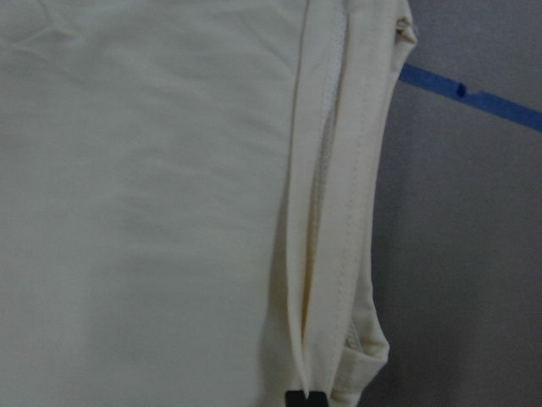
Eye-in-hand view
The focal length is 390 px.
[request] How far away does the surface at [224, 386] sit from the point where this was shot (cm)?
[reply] 16.8 centimetres from the camera.
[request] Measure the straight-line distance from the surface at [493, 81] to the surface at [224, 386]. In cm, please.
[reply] Looks like 19.7 centimetres.
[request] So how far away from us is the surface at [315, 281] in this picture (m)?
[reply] I'd say 0.166 metres.
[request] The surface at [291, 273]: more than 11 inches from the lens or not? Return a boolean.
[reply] False
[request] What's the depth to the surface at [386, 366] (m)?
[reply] Depth: 0.178 metres.
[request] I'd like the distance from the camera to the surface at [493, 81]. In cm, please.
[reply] Estimated at 20.1 centimetres.
